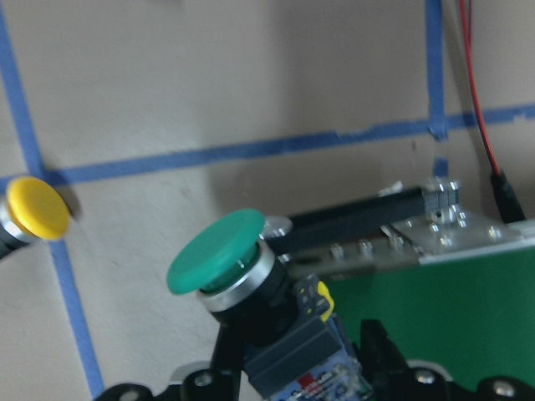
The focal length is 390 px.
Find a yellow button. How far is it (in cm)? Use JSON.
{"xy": [38, 209], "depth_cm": 20.4}
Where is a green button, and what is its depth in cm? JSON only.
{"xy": [218, 256], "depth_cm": 12.7}
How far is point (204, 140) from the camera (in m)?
0.227
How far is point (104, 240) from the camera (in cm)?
23.6
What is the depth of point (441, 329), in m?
0.187
